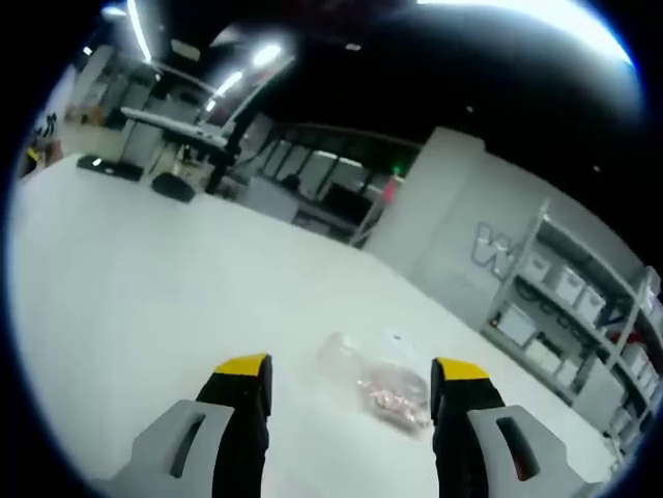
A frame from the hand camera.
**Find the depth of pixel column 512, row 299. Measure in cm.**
218.1 cm.

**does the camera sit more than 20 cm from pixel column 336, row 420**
No.

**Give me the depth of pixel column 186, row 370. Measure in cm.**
10.0 cm.

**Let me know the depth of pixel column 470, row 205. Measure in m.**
2.652 m.

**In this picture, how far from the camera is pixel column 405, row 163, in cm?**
350.5 cm.

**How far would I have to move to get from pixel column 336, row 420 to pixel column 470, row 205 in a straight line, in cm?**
318.5 cm.

